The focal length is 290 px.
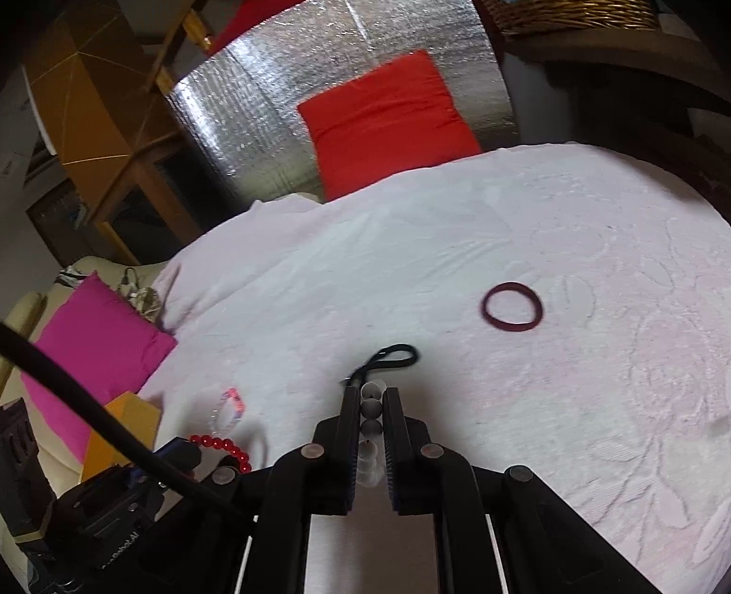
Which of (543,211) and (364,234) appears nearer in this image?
(543,211)

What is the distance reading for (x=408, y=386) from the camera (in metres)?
0.21

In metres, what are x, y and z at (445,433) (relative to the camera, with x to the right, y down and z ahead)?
(0.054, 0.090, 0.172)

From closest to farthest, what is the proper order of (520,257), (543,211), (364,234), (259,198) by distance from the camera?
(520,257)
(543,211)
(364,234)
(259,198)

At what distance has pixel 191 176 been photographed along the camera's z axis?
82.8 cm

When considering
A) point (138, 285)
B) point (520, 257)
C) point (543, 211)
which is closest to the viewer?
point (520, 257)

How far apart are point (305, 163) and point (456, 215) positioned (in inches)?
27.32

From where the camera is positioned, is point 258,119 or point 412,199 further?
point 258,119

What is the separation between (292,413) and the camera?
0.24 m

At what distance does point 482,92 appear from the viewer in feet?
2.12

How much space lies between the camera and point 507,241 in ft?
0.93

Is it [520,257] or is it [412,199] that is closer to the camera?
[520,257]

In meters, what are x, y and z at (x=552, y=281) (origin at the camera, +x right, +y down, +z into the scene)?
(0.166, -0.017, 0.219)

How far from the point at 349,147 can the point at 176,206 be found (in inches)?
22.94

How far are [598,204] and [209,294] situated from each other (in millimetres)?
686

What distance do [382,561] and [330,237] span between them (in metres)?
0.44

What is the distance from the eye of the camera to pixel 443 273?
28.5 cm

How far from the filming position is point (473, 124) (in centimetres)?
72.6

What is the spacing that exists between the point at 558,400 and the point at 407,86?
0.77 meters

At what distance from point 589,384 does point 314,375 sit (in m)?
0.23

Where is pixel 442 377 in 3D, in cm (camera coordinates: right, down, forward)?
(5.7, 5.9, 20.4)

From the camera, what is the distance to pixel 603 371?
147mm

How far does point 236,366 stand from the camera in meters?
0.33
